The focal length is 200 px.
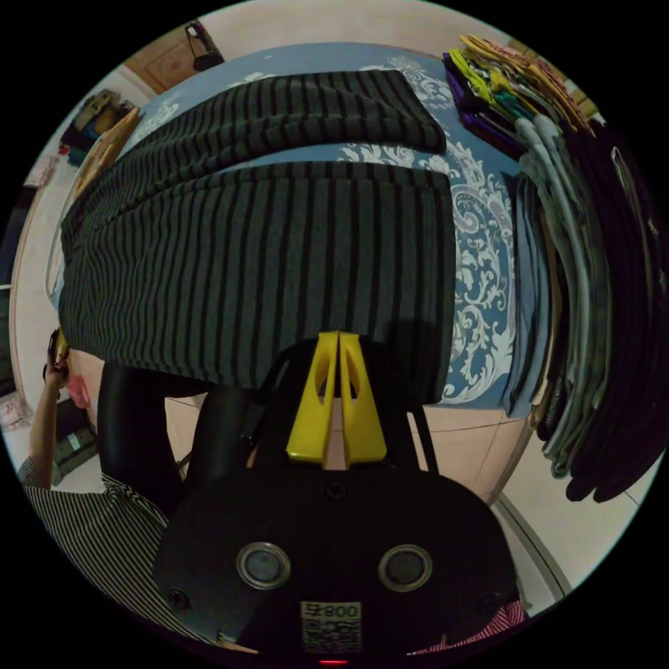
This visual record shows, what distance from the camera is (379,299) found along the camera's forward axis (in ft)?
0.698

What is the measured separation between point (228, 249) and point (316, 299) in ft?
0.436

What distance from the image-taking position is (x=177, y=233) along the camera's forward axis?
208 millimetres

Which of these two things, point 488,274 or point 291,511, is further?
point 488,274

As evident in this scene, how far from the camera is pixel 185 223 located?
0.668 feet

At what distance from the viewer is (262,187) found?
19.9 centimetres

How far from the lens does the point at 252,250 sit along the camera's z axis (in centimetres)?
20.9

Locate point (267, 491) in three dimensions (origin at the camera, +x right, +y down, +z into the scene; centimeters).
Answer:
(-1.9, 4.2, 4.3)

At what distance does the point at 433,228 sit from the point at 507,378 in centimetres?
24.5

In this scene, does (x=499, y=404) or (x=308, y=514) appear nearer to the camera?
(x=308, y=514)

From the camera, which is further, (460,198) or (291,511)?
(460,198)

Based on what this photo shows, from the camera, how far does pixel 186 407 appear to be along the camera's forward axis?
0.884 metres

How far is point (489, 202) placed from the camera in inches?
7.91

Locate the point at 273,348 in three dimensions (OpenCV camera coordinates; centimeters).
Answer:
(-7.4, 0.9, 22.0)

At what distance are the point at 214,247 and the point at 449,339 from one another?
31.9 cm

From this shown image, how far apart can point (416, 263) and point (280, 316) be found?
0.169 m

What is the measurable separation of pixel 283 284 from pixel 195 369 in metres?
0.171

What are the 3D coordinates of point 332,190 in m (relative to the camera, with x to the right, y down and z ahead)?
(-0.006, -0.183, 0.197)

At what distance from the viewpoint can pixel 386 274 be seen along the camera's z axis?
0.209 m

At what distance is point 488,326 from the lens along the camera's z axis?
223mm

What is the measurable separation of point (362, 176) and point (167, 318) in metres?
0.331
